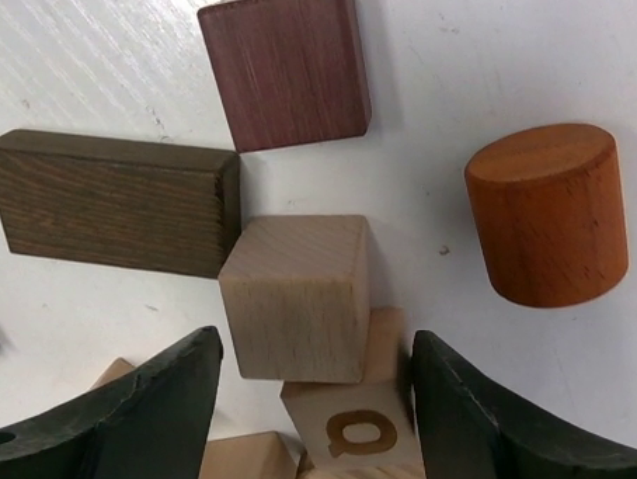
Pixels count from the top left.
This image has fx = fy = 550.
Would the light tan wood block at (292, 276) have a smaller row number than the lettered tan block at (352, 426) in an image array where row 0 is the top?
yes
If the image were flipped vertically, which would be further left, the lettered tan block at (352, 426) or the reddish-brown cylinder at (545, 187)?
the lettered tan block
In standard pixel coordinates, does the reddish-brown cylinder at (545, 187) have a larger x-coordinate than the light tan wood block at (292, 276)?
yes
